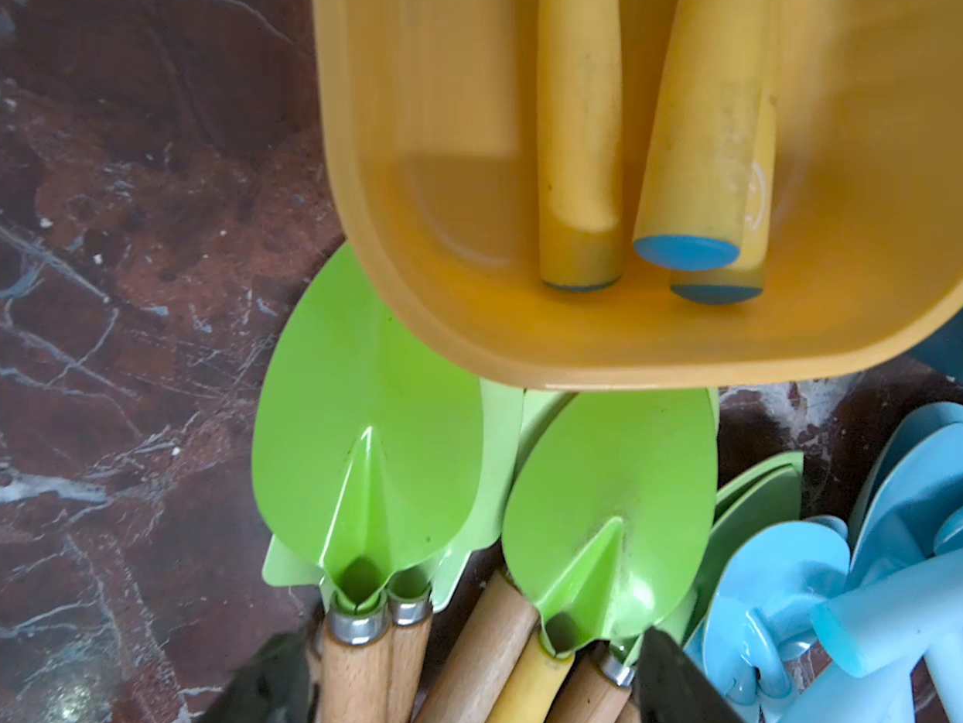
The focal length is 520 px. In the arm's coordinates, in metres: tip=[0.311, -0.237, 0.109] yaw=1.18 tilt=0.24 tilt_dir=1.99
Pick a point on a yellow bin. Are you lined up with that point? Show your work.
Yellow bin: pixel (944, 4)
Spot straight below the gripper: (433, 470)
Error right in the image ≈ 0.137 m
Error up in the image ≈ 0.120 m
Image right, in the arm's axes = (cos(yaw), sin(yaw)) = (cos(1.18), sin(1.18)) = (0.381, 0.925)
Image up, in the arm's axes = (-sin(yaw), cos(yaw)) = (-0.925, 0.381)
Move = error right · image right + error up · image up = 0.137 · (0.381, 0.925) + 0.120 · (-0.925, 0.381) = (-0.059, 0.172) m
Goal = tip + move = (0.311, -0.237) + (-0.059, 0.172) = (0.252, -0.065) m
Length of the move = √((-0.059)² + 0.172²) = 0.182 m
Lined up (within 0.02 m)? 0.182 ≥ 0.02, so no
